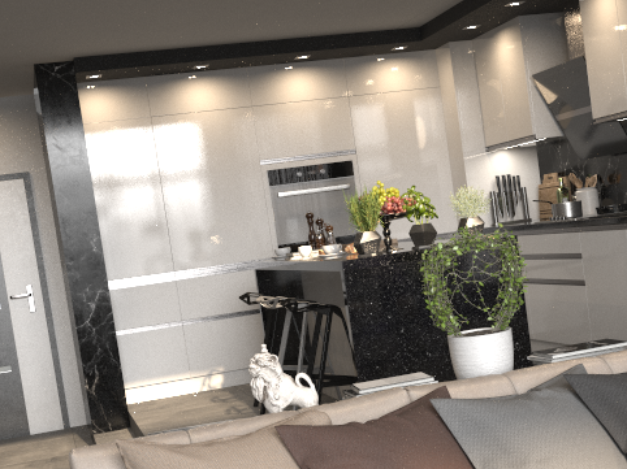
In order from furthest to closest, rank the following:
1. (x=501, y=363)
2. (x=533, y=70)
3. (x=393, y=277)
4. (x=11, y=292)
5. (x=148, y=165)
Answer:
(x=11, y=292), (x=148, y=165), (x=533, y=70), (x=393, y=277), (x=501, y=363)

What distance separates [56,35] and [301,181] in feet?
7.49

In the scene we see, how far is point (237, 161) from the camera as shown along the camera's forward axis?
8.43 meters

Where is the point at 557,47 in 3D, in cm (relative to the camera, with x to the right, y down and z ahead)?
(167, -127, 780)

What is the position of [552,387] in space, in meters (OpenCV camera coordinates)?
(0.69, 0.45, 3.25)

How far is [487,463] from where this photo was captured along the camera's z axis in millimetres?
3017

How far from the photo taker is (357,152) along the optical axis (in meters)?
8.65

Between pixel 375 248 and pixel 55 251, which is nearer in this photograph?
pixel 375 248

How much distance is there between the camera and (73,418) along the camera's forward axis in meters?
9.15

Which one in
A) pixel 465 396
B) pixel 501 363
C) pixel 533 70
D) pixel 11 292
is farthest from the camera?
pixel 11 292

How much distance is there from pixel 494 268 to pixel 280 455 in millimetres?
2764

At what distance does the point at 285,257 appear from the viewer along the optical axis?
7.04 m

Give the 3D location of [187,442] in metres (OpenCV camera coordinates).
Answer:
(-0.35, 0.58, 3.15)

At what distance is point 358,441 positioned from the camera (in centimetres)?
296

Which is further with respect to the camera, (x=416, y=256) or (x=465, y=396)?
(x=416, y=256)

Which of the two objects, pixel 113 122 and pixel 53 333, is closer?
pixel 113 122

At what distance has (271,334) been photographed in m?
7.49

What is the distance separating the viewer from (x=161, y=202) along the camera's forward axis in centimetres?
830

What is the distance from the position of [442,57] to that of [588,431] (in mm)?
5916

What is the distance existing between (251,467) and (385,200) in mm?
3062

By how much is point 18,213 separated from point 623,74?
4.89m

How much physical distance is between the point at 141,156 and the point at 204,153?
456 mm

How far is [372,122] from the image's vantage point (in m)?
8.69
